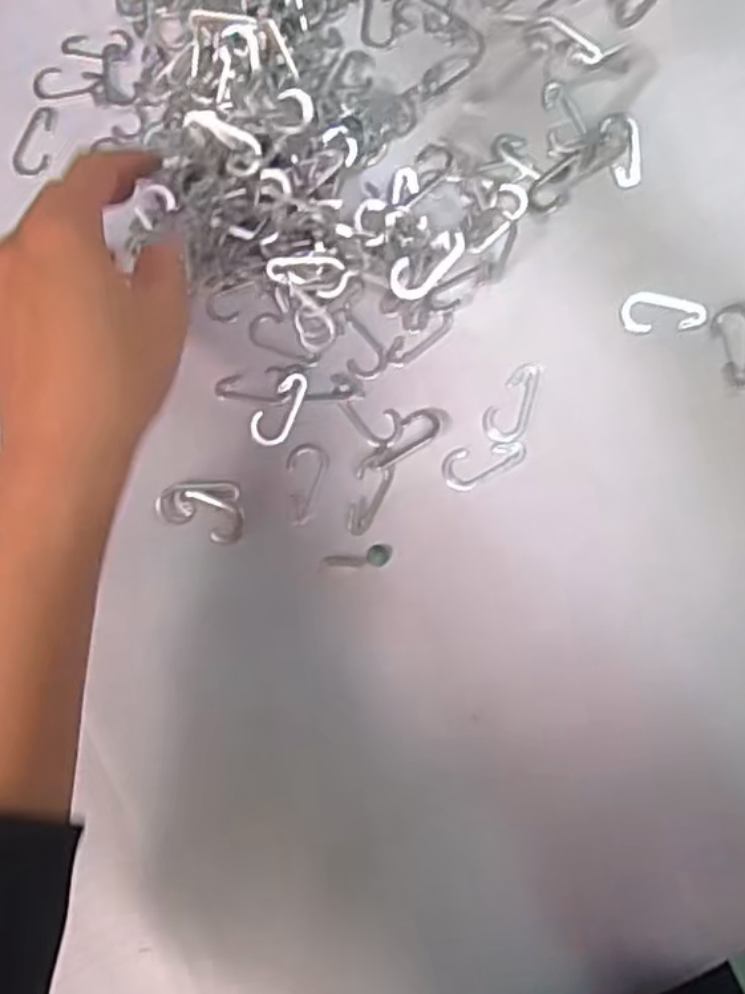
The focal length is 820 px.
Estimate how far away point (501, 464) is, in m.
0.362
